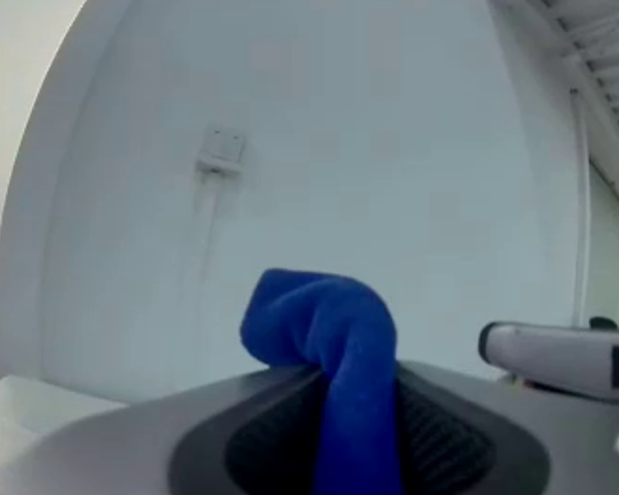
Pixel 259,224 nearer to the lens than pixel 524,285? Yes.
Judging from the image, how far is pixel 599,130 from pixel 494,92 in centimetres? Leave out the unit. 180.5
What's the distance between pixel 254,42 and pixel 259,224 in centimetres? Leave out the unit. 39.3
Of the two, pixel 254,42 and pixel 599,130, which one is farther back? pixel 599,130
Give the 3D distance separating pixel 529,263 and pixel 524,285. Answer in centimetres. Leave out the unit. 10.1
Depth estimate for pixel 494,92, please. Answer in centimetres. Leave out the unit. 84.2
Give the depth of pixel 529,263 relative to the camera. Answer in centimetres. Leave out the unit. 95.4
